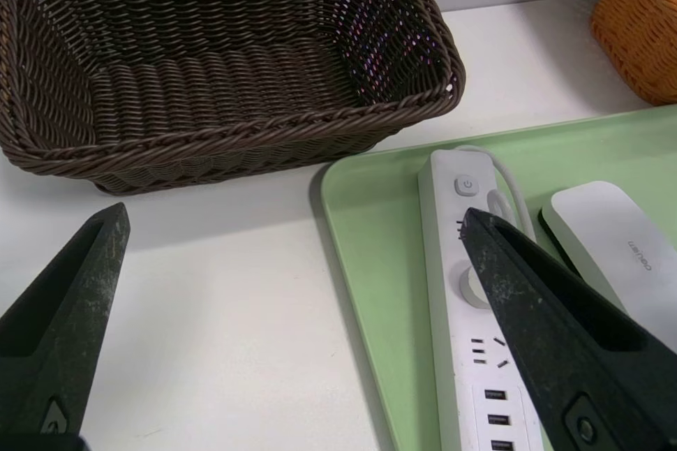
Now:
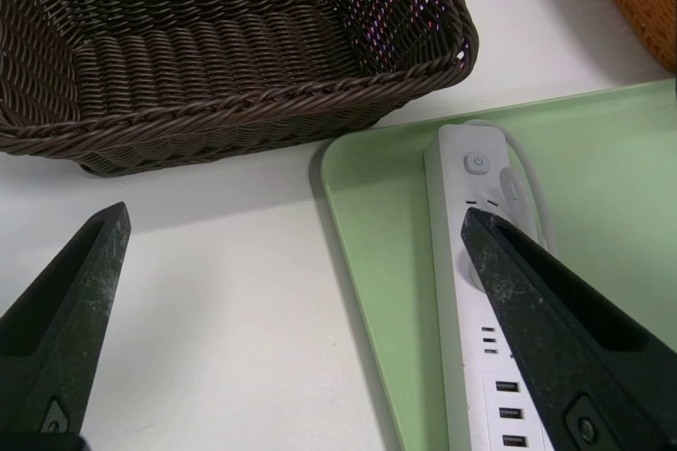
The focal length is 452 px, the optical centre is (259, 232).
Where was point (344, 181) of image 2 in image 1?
[343, 201]
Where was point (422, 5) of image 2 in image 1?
[414, 41]
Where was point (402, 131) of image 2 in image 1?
[396, 155]
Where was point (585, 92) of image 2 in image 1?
[568, 120]
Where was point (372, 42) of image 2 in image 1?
[369, 72]
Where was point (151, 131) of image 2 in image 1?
[166, 154]
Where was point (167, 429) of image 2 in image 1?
[174, 434]
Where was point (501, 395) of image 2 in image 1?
[490, 403]
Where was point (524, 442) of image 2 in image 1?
[511, 447]
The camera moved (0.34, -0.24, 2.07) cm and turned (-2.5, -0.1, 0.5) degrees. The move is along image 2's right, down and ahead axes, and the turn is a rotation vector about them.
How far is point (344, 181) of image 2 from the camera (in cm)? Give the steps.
Same point in image 1: (343, 201)
Lens distortion: small
With the camera's turn undone = (343, 201) rotated by (2.5, 0.1, -0.5) degrees = (344, 180)
Parallax in y = 180 - 181 = -1 px, too small to triangulate
Depth: about 33.9 cm
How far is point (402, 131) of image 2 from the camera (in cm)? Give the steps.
Same point in image 1: (396, 155)
Lens distortion: small
With the camera's turn undone = (396, 155) rotated by (2.5, 0.1, -0.5) degrees = (397, 133)
Parallax in x = 397 - 402 = -5 px, too small to triangulate
Depth: about 34.9 cm
